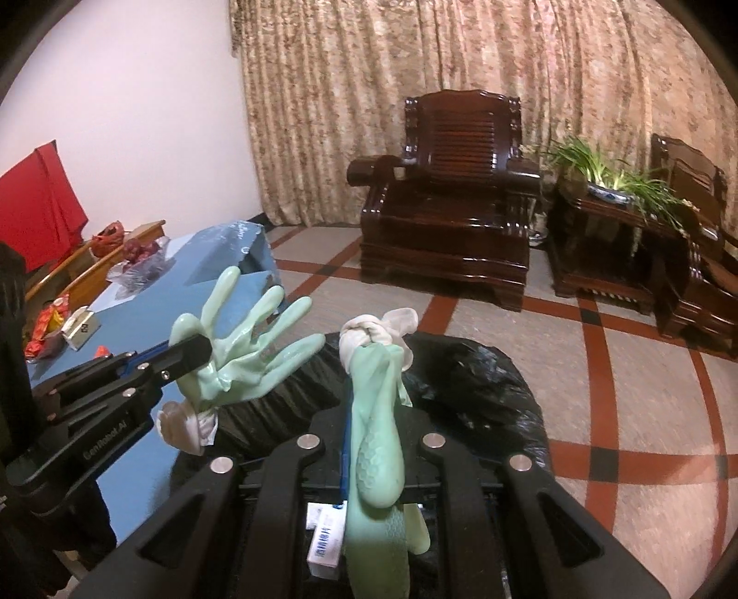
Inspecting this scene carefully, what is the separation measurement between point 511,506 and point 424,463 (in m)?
0.030

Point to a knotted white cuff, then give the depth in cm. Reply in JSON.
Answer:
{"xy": [365, 330], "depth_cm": 15.7}

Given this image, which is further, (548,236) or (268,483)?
(548,236)

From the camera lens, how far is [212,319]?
0.158 metres

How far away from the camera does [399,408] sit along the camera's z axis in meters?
0.100

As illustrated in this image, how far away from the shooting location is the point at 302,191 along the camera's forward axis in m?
2.196

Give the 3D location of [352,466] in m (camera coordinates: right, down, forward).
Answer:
(-0.005, 0.047, 0.079)

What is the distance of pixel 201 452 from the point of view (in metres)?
0.137

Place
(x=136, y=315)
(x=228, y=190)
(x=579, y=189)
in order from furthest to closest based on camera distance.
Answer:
(x=228, y=190), (x=579, y=189), (x=136, y=315)

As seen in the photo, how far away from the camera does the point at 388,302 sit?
4.243ft

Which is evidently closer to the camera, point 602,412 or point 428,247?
point 602,412

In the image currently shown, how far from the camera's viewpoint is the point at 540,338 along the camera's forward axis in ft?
3.177

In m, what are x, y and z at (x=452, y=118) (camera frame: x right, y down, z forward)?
(0.489, -1.152, 1.321)

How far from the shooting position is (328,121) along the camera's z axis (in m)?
1.797

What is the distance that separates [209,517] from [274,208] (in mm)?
2783

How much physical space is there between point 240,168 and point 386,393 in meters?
2.716

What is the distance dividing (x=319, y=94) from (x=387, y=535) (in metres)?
2.407

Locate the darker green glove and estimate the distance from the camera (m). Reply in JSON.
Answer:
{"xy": [376, 452], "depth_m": 0.075}

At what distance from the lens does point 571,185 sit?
1.048 meters
